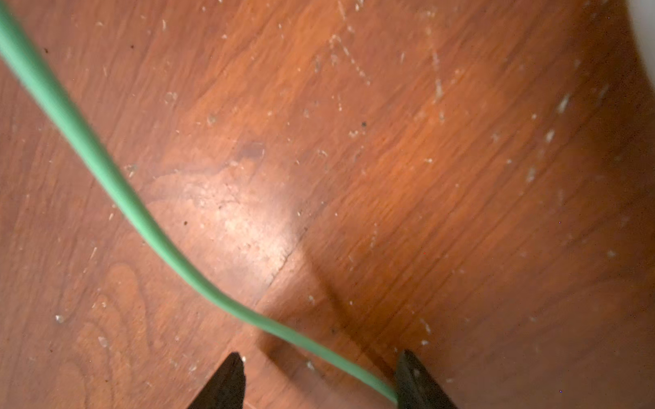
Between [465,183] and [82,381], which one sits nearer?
[465,183]

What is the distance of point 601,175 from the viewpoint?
78mm

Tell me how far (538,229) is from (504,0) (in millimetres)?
60

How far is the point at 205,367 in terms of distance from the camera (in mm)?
112

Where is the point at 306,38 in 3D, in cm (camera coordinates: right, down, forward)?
(-0.7, -4.9, 8.7)

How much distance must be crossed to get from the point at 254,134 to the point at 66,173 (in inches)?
3.44

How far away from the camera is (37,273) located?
0.123 metres

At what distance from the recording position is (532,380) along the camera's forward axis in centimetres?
8.9

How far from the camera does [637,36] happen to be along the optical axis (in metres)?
0.073

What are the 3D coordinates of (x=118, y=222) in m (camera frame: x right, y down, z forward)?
(-0.087, 0.007, 0.110)

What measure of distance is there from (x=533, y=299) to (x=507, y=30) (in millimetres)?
73

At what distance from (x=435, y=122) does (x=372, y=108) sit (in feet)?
0.063

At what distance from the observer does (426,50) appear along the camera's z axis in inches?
3.22

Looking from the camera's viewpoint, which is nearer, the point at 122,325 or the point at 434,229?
the point at 434,229

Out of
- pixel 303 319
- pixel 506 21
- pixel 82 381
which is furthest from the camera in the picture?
pixel 82 381

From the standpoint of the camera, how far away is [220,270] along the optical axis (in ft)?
0.343

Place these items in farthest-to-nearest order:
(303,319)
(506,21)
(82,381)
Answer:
1. (82,381)
2. (303,319)
3. (506,21)

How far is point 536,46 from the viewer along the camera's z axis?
0.252ft

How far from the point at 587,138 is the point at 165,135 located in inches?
5.27

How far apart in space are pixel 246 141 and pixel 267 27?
35mm

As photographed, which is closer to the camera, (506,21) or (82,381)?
(506,21)

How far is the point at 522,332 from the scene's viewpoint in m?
0.087

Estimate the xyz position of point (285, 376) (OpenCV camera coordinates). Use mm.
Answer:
(-17, 63, 105)
